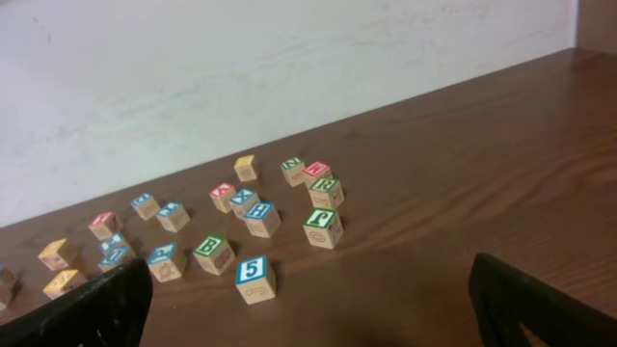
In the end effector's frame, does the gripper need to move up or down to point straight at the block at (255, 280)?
down
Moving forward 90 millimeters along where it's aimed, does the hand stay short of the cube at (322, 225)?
Yes.
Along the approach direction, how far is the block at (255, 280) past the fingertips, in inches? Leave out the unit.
5.9
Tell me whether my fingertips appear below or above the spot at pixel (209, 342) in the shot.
Above.
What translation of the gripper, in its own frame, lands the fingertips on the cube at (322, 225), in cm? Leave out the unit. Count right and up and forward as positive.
[+1.6, -11.3, +20.1]
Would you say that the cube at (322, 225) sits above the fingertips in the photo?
Yes.
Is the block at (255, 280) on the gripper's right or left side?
left
